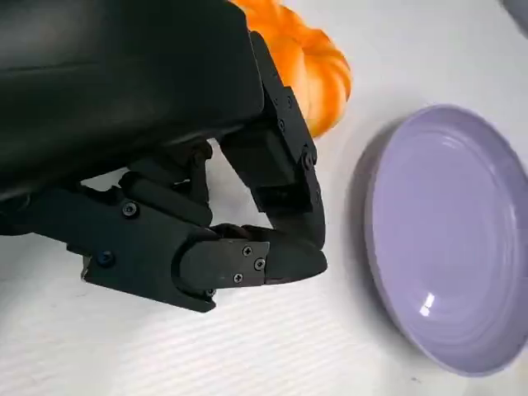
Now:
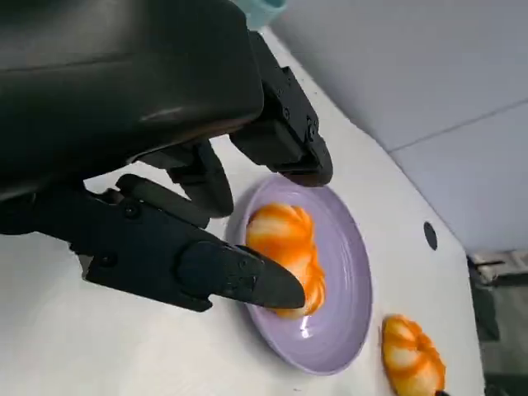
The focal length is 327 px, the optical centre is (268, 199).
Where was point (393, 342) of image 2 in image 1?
out of view
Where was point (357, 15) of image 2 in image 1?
out of view
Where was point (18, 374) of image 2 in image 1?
hidden
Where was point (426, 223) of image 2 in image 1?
out of view
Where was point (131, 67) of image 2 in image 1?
on the gripper
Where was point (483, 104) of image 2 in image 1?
out of view
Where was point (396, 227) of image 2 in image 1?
out of view
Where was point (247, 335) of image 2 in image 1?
[363, 297]
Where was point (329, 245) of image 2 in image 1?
[490, 208]
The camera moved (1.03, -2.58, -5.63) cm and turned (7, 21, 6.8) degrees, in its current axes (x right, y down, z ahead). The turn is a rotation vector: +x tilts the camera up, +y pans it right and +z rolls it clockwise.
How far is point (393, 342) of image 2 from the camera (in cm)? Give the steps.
In image 1: out of view, so can't triangulate
Estimated depth ≈ 39.8 cm
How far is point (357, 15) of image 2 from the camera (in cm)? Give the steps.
In image 1: out of view, so can't triangulate
Estimated depth ≈ 43.1 cm
